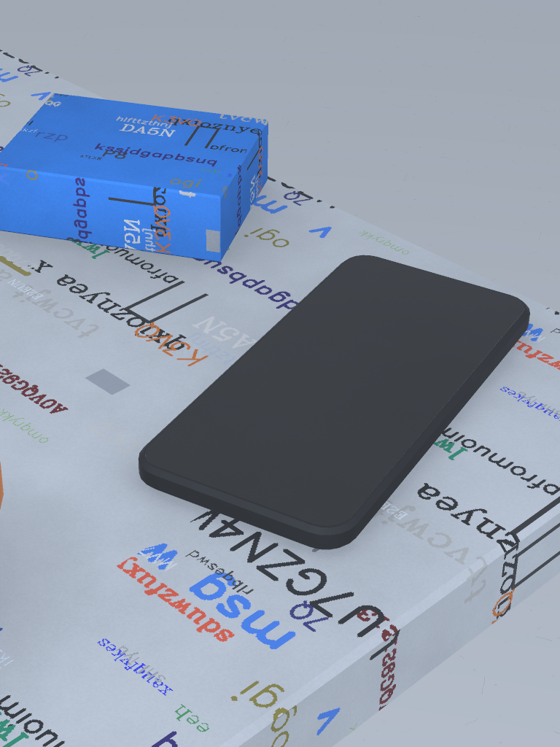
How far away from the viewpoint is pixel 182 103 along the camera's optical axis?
8.240ft

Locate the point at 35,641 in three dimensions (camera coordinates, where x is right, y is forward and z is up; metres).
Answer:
(-0.064, 0.420, -0.070)

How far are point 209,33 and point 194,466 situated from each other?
7.744ft

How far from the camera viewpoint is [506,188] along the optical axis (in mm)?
2293

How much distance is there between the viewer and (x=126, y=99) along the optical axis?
2521mm

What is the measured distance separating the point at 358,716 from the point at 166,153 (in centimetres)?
24.8

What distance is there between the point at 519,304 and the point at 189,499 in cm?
14.8

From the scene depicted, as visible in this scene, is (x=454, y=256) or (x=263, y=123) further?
(x=454, y=256)

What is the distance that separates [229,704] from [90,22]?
2.495 metres

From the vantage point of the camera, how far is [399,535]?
45.9 cm

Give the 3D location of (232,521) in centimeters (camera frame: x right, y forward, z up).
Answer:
(-1.4, 46.3, -4.2)

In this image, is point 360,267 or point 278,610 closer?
point 278,610

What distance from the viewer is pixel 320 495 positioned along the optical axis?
1.509 feet

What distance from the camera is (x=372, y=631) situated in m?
0.426

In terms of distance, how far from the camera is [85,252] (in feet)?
1.935

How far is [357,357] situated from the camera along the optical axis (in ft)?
1.707

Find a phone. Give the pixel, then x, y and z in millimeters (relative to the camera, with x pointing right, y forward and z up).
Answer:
[336, 401], at (18, 499, -9)

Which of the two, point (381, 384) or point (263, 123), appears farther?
point (263, 123)
